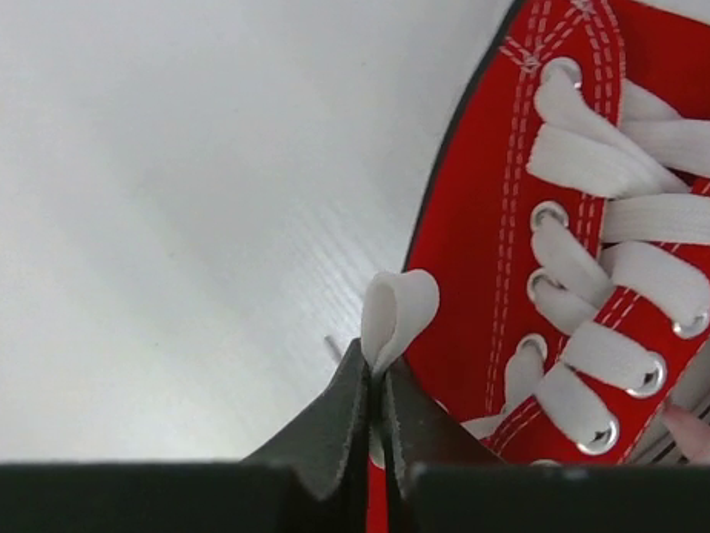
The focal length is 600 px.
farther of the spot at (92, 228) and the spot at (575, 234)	spot at (92, 228)
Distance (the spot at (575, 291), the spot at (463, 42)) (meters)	0.084
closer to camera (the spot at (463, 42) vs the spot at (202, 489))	spot at (202, 489)
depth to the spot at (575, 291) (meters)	0.131
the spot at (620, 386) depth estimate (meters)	0.120
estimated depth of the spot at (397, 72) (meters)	0.180
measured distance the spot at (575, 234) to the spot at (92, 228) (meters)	0.169
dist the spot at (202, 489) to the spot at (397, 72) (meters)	0.164
